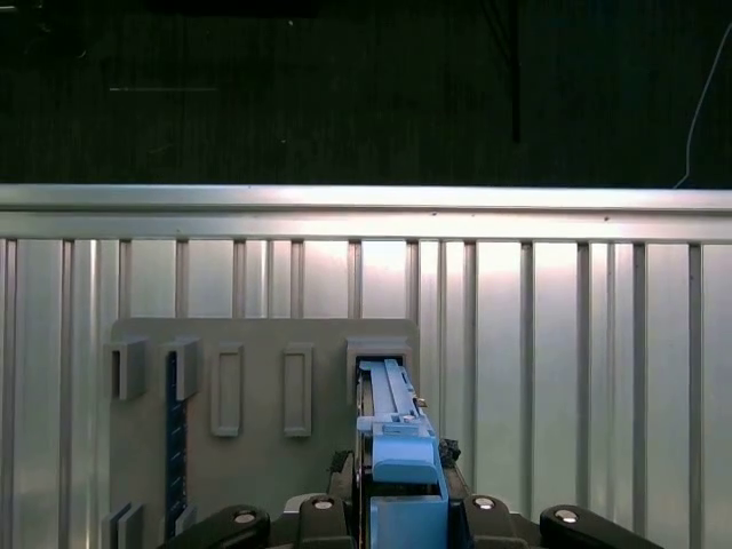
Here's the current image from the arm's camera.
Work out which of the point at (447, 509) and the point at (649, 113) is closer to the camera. Depth-wise, of the point at (447, 509) and the point at (649, 113), the nearer is the point at (447, 509).
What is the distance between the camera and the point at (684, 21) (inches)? The point at (684, 21) appears at a camera distance of 45.8 in.
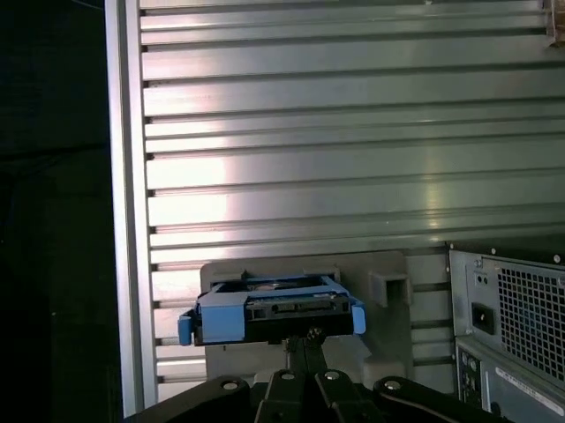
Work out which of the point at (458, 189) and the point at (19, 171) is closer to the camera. Depth-wise, of the point at (458, 189) and the point at (19, 171), the nearer is the point at (458, 189).
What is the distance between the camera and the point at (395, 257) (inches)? The point at (395, 257) appears at a camera distance of 14.6 in.
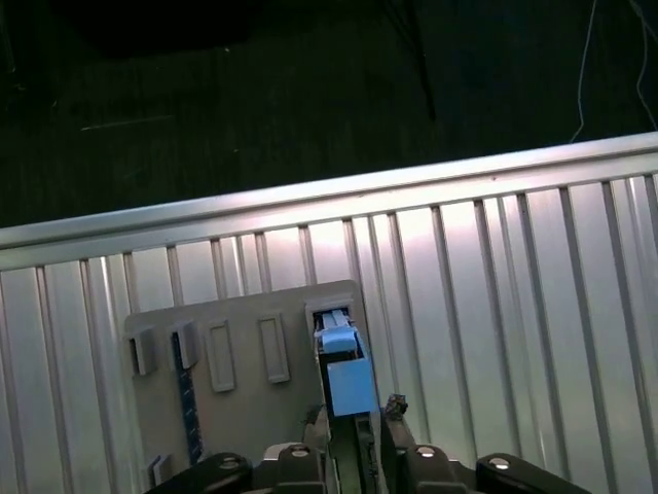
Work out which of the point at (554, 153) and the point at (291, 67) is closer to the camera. Depth-wise, of the point at (554, 153) and the point at (291, 67), the nearer is the point at (554, 153).
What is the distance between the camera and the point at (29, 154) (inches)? The point at (29, 154) appears at a camera distance of 45.7 in.
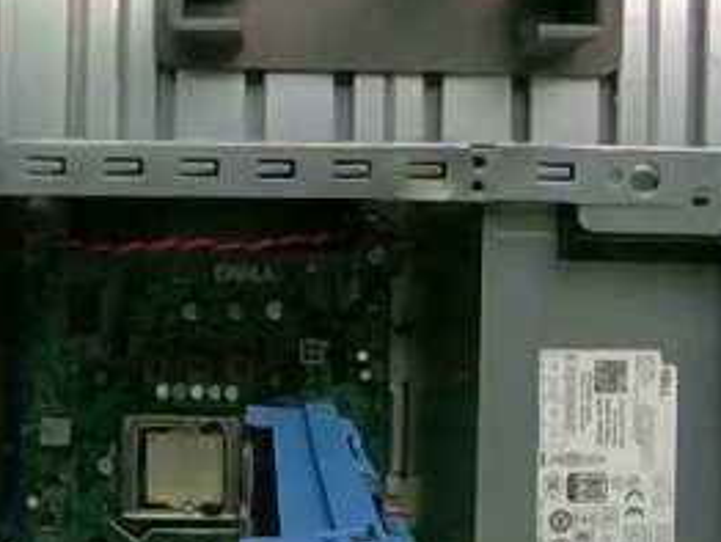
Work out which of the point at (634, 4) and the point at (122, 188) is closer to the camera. Depth-wise, of the point at (634, 4) and the point at (122, 188), the nearer is the point at (122, 188).
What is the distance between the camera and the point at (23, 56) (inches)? The point at (23, 56) appears at a camera distance of 18.4 in.
